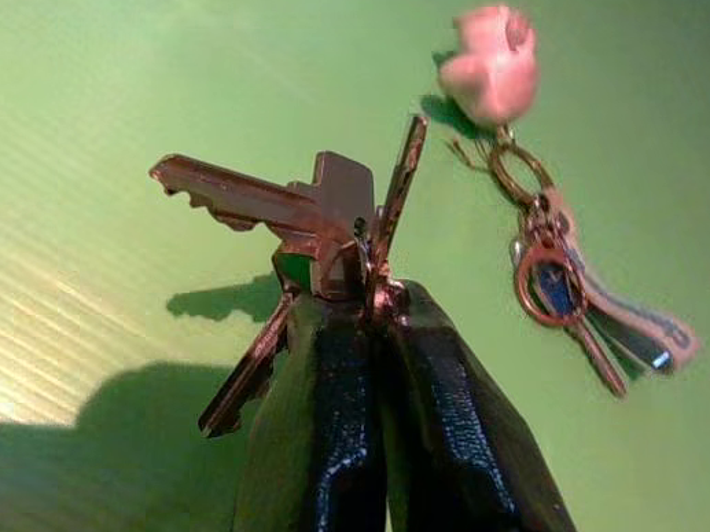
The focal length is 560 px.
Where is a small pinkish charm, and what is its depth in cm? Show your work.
Pixel: (490, 79)
Edge pixels: (488, 6), (488, 128)
Apparent span = 128 - 6 = 122 px
True span ≈ 3.8 cm
Distance from the camera = focal length · true span / apparent span = 560 · 3.8 / 122 = 17.4 cm
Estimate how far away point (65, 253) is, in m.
0.114
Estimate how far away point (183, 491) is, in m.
0.105
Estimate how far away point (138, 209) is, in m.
0.123
